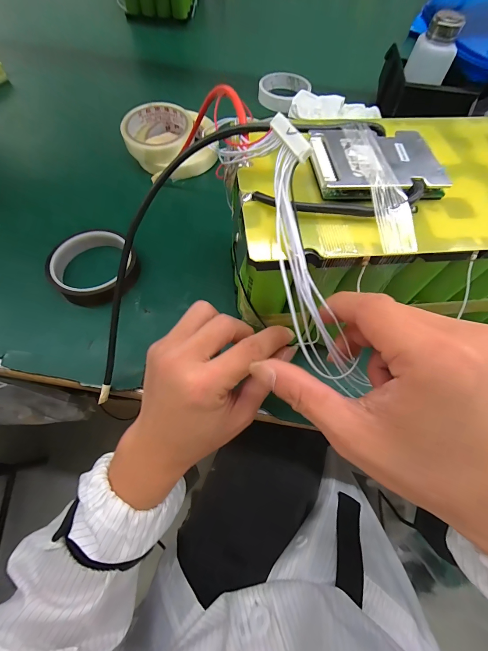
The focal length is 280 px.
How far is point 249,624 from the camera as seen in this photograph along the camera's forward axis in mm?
260

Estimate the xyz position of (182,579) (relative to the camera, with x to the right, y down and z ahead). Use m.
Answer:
(-0.070, 0.290, 0.323)

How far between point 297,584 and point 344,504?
133 mm

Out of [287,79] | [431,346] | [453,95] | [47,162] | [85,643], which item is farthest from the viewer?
[287,79]

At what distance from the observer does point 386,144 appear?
19.1cm

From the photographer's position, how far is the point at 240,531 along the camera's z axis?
333mm

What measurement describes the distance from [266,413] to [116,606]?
0.195m

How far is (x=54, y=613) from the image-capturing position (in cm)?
19.6

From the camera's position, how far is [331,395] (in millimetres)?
140

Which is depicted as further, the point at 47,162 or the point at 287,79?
the point at 287,79

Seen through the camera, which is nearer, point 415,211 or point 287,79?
point 415,211

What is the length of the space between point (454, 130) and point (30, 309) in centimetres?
60.7

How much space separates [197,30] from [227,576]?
1.067m

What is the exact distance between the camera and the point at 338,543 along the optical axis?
33.4 centimetres

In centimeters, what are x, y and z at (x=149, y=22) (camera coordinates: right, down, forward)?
(-20.9, -66.8, 62.4)

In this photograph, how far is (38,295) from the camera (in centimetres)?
48.0

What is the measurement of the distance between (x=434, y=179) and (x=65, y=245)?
0.346 metres

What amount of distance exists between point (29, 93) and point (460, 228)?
64.2 cm

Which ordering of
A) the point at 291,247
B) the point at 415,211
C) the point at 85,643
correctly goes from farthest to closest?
the point at 85,643, the point at 415,211, the point at 291,247

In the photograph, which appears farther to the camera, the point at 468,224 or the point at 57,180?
the point at 57,180

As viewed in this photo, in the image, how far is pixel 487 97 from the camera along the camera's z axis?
0.452m

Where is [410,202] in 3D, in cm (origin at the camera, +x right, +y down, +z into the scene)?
(9.8, -7.2, 16.6)

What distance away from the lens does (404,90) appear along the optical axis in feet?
1.327
